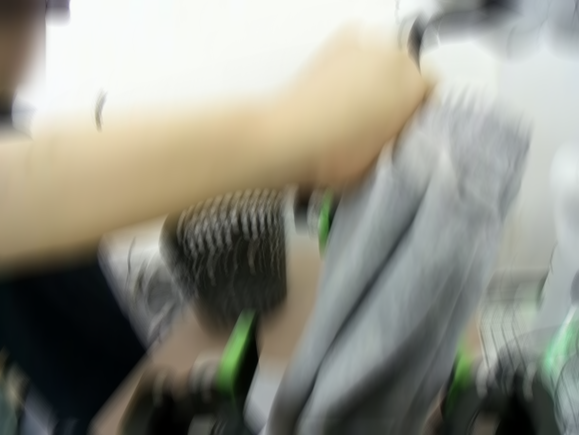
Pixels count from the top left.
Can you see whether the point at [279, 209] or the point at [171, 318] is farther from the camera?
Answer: point at [171, 318]
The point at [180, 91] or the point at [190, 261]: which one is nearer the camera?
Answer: point at [190, 261]
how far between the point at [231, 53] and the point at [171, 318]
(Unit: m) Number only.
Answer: 1.64
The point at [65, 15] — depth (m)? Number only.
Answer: 1.74
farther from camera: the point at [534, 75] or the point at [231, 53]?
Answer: point at [231, 53]
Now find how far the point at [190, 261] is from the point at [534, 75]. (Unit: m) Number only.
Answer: 1.75
